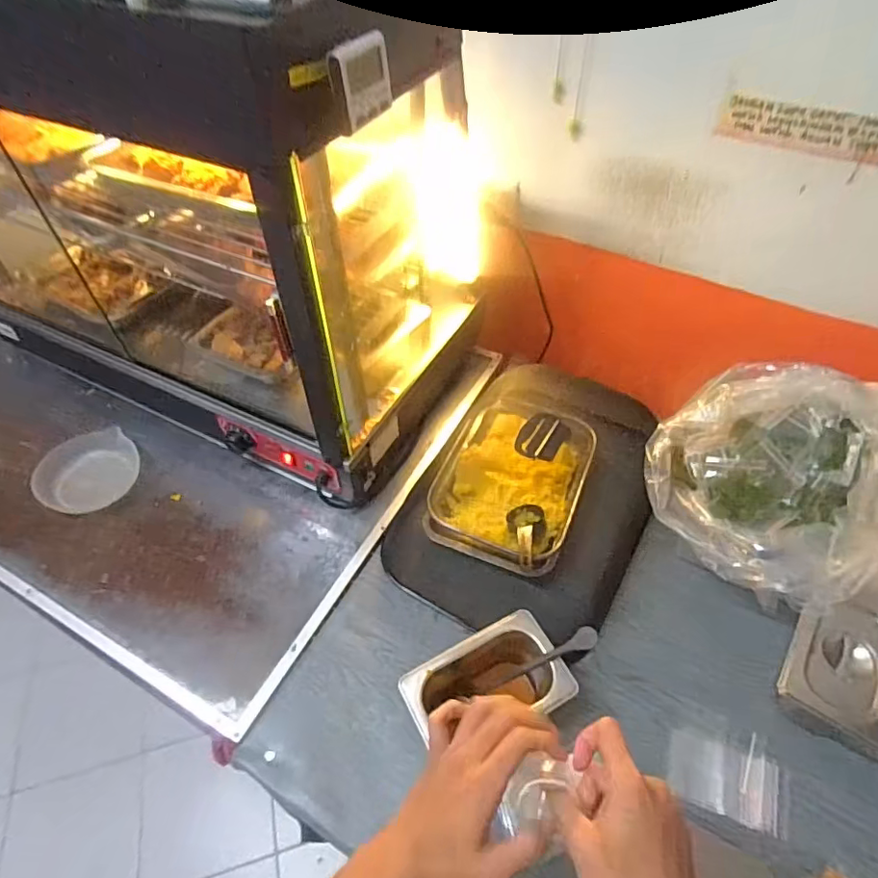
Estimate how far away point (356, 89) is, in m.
0.474
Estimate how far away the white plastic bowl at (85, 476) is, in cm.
92.1
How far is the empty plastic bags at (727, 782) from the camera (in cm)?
64.2
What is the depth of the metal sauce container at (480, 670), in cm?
65.6
